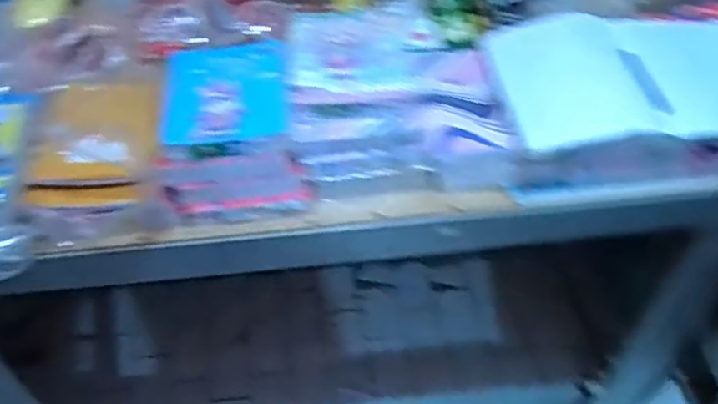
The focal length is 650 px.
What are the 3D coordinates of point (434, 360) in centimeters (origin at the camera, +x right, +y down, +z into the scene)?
(18.2, 38.9, 161.1)

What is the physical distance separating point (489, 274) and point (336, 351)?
1.371 ft

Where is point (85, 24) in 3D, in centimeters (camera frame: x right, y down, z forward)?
(-45.9, -29.8, 105.6)

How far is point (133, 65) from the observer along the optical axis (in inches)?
38.30

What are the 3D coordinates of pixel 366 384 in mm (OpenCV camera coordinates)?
(15, 451, 1602)

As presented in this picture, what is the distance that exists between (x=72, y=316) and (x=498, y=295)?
3.387 ft

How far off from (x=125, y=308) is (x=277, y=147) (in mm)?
984

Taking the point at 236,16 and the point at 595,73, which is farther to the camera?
the point at 236,16

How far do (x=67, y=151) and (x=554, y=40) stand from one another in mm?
674

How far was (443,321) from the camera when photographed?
161.4 cm

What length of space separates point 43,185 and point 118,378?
0.95m

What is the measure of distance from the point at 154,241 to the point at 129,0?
0.48 meters

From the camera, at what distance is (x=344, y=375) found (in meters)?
1.60

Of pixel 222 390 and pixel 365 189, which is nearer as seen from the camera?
pixel 365 189

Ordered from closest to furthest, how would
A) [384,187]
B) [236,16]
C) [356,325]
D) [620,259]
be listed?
1. [384,187]
2. [236,16]
3. [620,259]
4. [356,325]

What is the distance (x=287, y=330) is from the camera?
63.94 inches

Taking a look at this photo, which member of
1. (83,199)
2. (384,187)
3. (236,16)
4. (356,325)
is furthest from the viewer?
(356,325)

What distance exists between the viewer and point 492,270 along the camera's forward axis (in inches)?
62.42

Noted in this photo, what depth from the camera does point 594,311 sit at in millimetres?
1529

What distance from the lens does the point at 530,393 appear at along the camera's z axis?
58.47 inches

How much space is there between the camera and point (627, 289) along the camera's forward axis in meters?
1.48

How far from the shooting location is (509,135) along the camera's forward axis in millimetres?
829

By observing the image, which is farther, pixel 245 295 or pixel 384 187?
pixel 245 295
